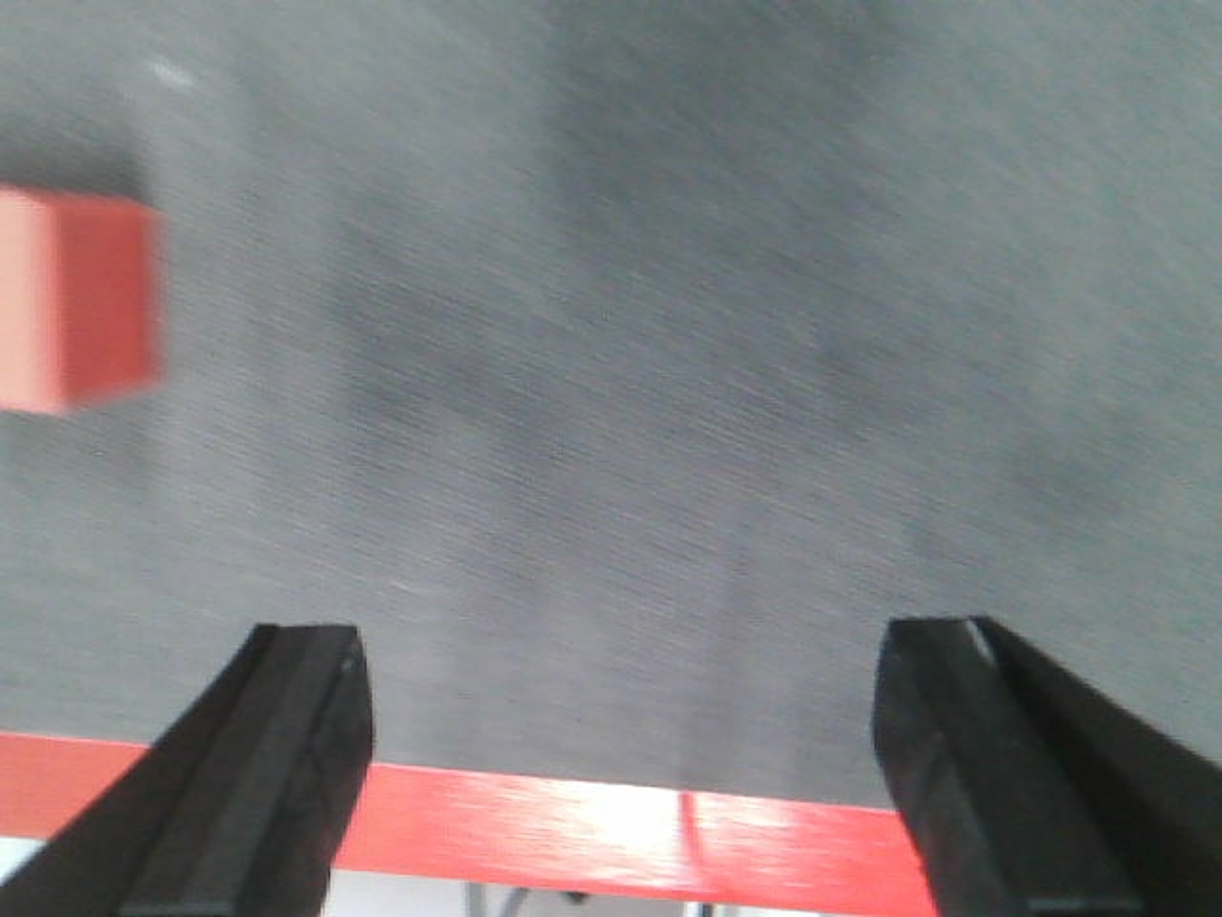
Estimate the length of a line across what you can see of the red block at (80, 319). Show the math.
True size ≈ 3.6 cm
Opposite edges: (80, 195), (80, 405)
Apparent size = 405 - 195 = 210 px
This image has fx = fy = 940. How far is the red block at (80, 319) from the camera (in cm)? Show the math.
Depth = focal length × true size / apparent size = 940 × 3.6 / 210 = 16.1 cm
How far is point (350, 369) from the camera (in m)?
0.185
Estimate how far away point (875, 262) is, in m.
0.171
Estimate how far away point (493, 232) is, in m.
0.176
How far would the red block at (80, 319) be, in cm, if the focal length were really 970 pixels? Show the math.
Depth = focal length × true size / apparent size = 970 × 3.6 / 210 = 16.6 cm
